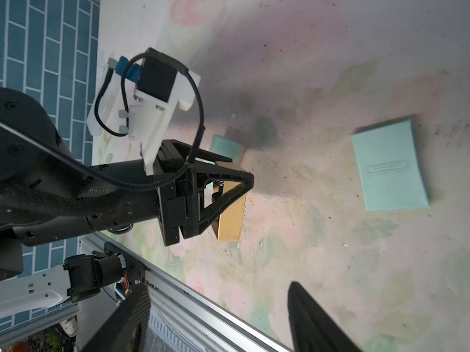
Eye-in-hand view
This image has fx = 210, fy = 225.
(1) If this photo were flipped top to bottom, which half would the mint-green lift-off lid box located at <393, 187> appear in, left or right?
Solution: right
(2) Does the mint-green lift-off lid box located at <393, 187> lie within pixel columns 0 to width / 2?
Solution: no
